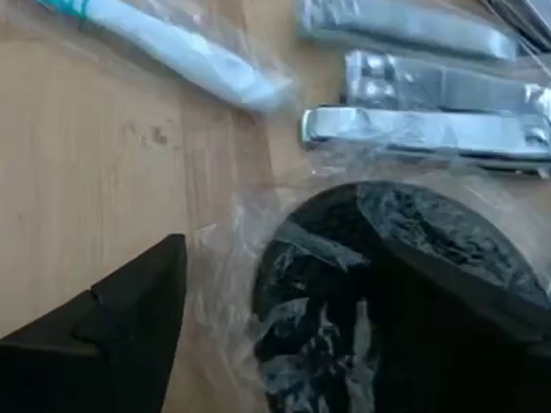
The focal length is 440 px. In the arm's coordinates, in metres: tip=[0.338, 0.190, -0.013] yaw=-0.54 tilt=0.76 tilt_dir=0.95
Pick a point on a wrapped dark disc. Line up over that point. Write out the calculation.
Wrapped dark disc: pixel (324, 287)
Going straight down, the gripper lands at: (275, 251)
Offset right in the image ≈ 0.007 m
Offset up in the image ≈ -0.011 m
Image right, in the arm's axes = (cos(yaw), sin(yaw)) = (cos(-0.54), sin(-0.54)) = (0.858, -0.514)
Image up, in the arm's axes = (-sin(yaw), cos(yaw)) = (0.514, 0.858)
Move = offset right * image right + offset up * image up = 0.007 * (0.858, -0.514) + (-0.011) * (0.514, 0.858) = (0.000, -0.013) m
Goal = tip + move = (0.338, 0.190) + (0.000, -0.013) = (0.338, 0.177) m
Length of the move = sqrt(0.000^2 + (-0.013)^2) = 0.013 m
Lined up before moving (within 0.02 m)? 0.013 < 0.02, so yes
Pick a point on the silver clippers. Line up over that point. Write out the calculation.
Silver clippers: pixel (429, 100)
Going straight down, the gripper lands at: (275, 251)
Offset right in the image ≈ 0.041 m
Offset up in the image ≈ 0.040 m
Image right, in the arm's axes = (cos(yaw), sin(yaw)) = (cos(-0.54), sin(-0.54)) = (0.858, -0.514)
Image up, in the arm's axes = (-sin(yaw), cos(yaw)) = (0.514, 0.858)
Move = offset right * image right + offset up * image up = 0.041 * (0.858, -0.514) + 0.040 * (0.514, 0.858) = (0.056, 0.013) m
Goal = tip + move = (0.338, 0.190) + (0.056, 0.013) = (0.394, 0.203) m
Length of the move = sqrt(0.056^2 + 0.013^2) = 0.057 m
Lined up before moving (within 0.02 m)? 0.057 >= 0.02, so no
